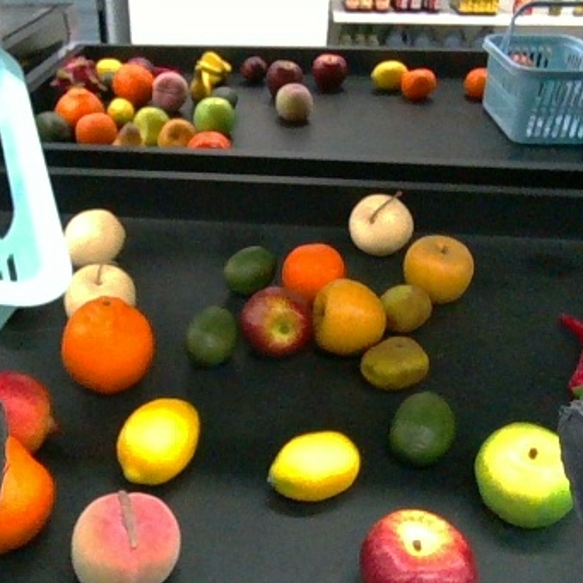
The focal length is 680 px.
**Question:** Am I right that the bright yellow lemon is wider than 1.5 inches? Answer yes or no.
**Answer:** yes

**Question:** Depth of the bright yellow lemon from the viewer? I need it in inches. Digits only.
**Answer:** 23.9

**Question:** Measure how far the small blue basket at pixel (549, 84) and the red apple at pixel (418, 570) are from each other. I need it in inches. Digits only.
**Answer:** 52.2

